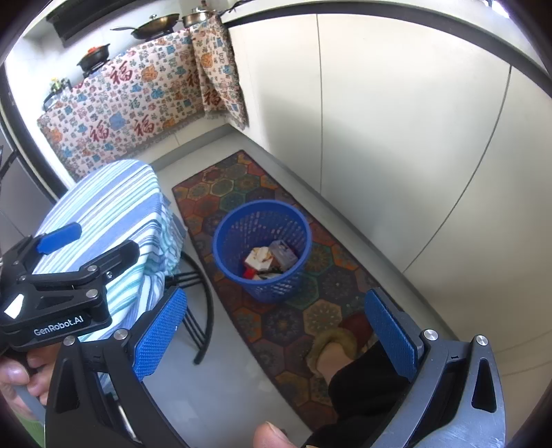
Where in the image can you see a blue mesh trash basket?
[228,227]

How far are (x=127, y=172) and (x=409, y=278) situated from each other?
33.29 inches

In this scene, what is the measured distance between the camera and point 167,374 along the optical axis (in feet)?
1.819

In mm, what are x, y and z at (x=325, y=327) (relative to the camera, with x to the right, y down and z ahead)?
(165, 316, 601)

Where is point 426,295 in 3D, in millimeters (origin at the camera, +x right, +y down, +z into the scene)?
(447, 199, 477)

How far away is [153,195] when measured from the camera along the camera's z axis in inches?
14.47

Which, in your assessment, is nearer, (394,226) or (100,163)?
(394,226)

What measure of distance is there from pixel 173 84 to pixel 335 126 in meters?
0.926

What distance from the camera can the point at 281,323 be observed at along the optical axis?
62.9 cm

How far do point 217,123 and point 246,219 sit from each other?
35.49 inches

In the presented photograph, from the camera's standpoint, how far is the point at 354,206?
612mm

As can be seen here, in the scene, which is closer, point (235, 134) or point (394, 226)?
point (394, 226)

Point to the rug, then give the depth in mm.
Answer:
(262, 321), 640 mm

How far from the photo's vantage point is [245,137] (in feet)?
4.160

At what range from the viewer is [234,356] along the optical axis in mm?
590

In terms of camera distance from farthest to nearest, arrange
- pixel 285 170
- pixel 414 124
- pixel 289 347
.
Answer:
pixel 285 170
pixel 289 347
pixel 414 124

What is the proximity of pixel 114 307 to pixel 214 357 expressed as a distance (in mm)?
480

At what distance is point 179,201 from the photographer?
3.288ft

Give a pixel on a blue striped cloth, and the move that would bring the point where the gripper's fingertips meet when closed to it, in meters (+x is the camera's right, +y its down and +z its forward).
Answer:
(104, 210), offset (-0.387, -0.075, 0.239)

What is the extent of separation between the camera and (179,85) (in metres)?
0.871
